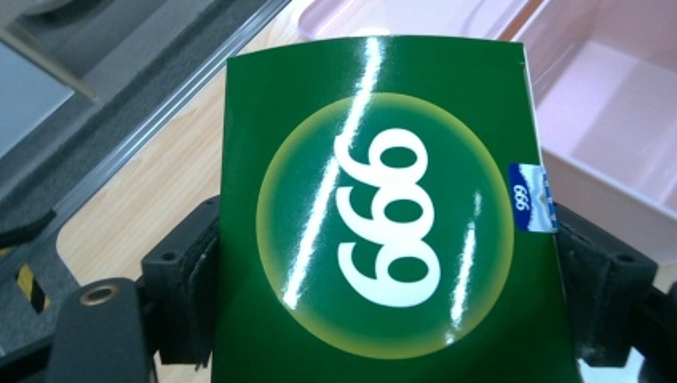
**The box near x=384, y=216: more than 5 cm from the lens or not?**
yes

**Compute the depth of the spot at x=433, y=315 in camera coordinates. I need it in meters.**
0.071 m

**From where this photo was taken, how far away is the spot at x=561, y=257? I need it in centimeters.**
7.5 cm

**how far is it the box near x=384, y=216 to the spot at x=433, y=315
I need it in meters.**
0.023 m

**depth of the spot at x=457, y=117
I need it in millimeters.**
78 mm

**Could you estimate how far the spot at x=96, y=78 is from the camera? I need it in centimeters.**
133.6 cm

